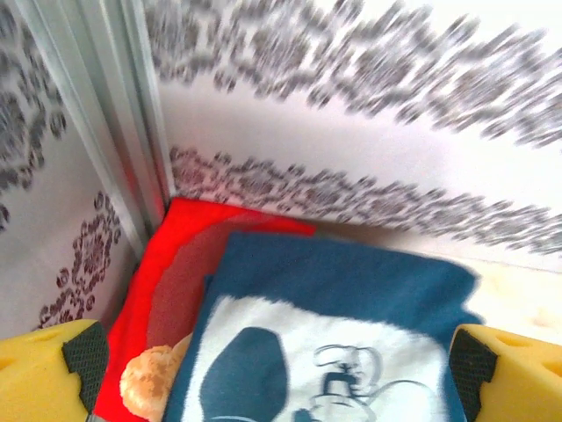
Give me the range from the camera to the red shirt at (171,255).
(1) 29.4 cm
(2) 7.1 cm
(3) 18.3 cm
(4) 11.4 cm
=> (1)
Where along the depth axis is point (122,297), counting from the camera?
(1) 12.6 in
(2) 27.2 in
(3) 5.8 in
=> (1)
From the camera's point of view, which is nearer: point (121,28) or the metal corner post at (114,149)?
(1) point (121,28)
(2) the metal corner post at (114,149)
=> (1)
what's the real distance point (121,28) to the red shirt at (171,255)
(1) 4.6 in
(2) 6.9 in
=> (2)
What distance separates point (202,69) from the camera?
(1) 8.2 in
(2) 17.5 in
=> (1)
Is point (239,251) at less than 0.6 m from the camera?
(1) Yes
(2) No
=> (1)
